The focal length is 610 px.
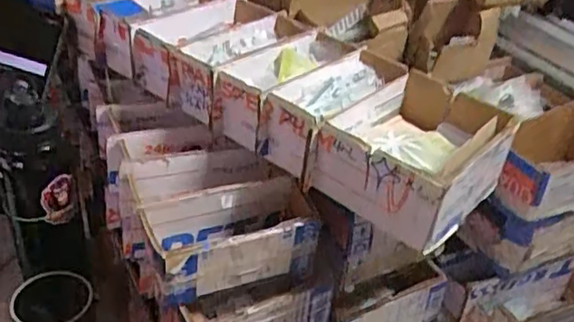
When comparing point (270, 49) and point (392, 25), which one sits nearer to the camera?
point (270, 49)

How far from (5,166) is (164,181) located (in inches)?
6.77

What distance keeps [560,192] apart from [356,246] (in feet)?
0.75

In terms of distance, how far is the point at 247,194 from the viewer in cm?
60.3

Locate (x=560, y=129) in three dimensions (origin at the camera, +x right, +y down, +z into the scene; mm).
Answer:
(337, -38, 757)

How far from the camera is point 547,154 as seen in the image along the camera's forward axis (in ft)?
2.48

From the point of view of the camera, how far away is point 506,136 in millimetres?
578

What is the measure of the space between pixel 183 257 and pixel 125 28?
0.31 metres

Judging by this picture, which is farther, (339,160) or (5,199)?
(5,199)

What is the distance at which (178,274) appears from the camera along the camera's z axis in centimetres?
52.8

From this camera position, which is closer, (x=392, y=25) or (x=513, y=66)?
(x=392, y=25)

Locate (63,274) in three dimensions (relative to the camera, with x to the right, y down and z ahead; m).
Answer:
(-0.243, 0.124, 0.669)

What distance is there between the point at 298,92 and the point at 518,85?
310mm

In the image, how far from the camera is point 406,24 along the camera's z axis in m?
0.77

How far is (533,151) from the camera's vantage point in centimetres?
75.3

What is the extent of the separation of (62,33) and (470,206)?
0.58 metres

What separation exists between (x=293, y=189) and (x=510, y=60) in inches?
16.75

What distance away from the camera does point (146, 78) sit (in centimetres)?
69.5

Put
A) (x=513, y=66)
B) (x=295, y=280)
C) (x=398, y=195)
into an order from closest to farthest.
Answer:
1. (x=398, y=195)
2. (x=295, y=280)
3. (x=513, y=66)

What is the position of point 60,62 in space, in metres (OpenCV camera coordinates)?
(-0.321, -0.139, 0.870)

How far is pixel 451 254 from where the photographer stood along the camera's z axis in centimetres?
74.9

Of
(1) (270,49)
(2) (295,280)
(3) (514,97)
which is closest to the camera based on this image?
(2) (295,280)

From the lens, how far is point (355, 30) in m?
0.85
